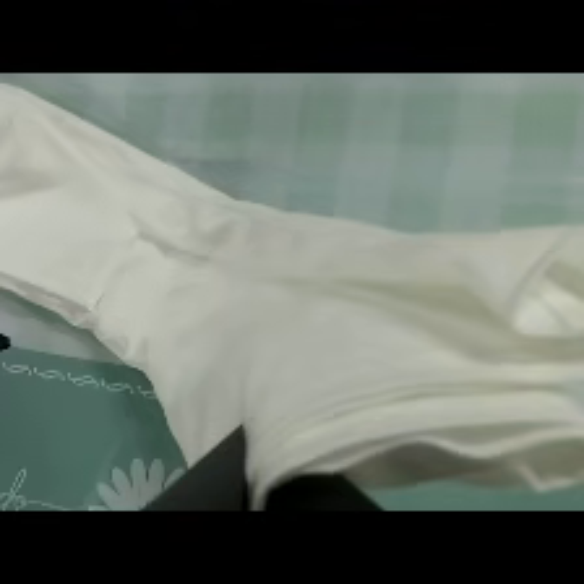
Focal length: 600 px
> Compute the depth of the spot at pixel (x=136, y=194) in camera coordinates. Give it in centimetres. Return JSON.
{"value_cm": 48.7}
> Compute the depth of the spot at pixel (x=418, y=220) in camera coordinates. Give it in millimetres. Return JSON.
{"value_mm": 438}
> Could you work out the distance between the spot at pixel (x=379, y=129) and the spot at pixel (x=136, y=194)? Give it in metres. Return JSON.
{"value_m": 0.198}
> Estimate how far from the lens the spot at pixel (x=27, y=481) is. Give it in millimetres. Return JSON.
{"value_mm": 540}
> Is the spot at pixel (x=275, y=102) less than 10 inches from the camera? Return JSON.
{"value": false}
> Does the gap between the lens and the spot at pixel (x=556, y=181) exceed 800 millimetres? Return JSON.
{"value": false}
